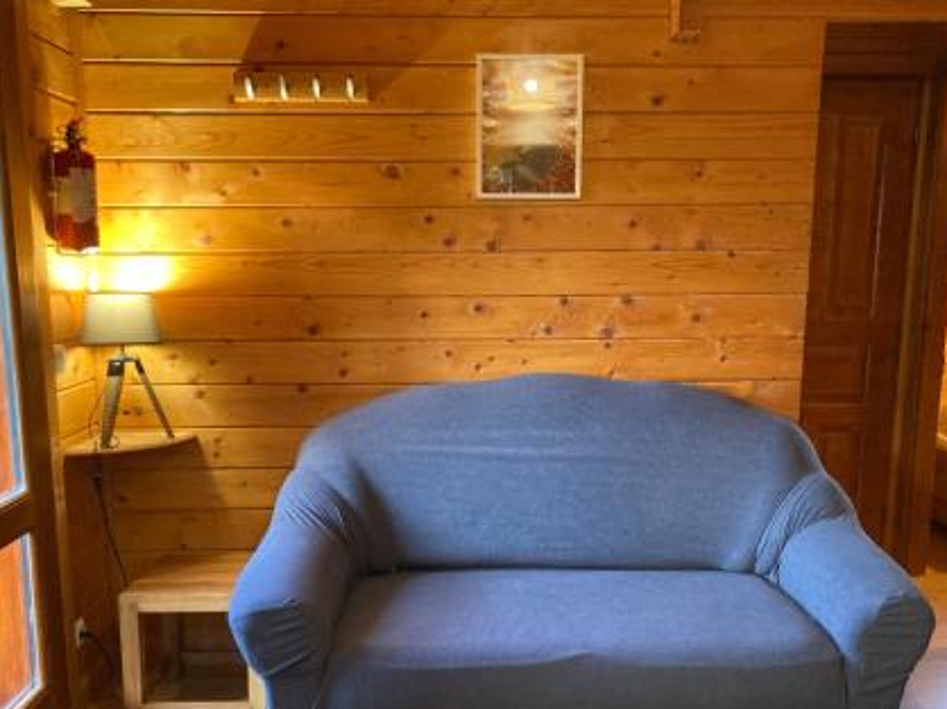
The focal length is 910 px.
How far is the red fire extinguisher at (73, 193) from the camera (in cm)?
260.7
